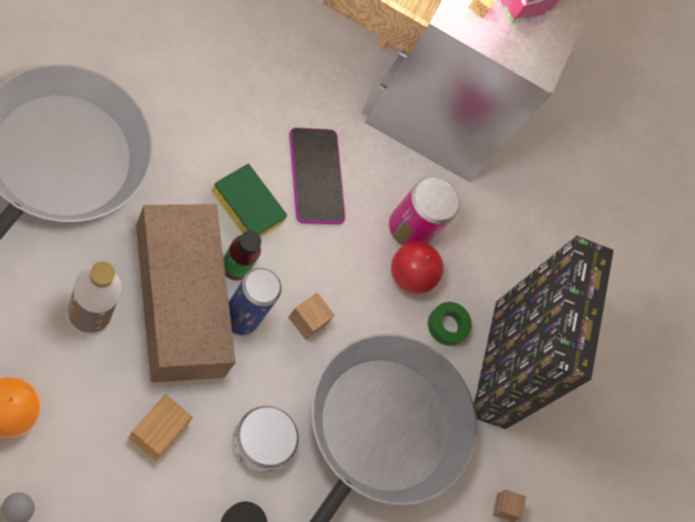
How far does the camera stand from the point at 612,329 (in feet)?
6.20

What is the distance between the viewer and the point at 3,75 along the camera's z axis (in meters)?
1.75

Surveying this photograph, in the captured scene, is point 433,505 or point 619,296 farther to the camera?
point 619,296

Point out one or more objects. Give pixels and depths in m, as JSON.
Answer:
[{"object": "can", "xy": [424, 211], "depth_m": 1.739}, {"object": "pan", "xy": [69, 144], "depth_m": 1.732}]

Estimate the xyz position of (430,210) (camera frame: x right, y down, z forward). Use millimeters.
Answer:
(118, -71, 1742)

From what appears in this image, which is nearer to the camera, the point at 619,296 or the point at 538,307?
the point at 538,307

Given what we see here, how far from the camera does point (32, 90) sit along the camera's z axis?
173.2 centimetres

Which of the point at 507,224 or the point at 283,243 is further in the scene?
the point at 507,224

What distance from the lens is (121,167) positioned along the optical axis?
174.3 centimetres

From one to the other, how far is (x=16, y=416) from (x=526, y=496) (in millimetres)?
718

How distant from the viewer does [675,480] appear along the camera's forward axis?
182.8cm

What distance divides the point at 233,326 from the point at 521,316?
1.313 feet

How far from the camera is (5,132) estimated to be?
171.1cm

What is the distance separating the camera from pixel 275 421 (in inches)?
64.66

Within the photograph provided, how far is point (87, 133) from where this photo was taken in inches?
68.75

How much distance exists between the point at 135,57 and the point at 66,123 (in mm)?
155

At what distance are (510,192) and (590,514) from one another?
1.662 ft

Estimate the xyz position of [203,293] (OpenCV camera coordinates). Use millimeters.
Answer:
(-192, 43, 1635)
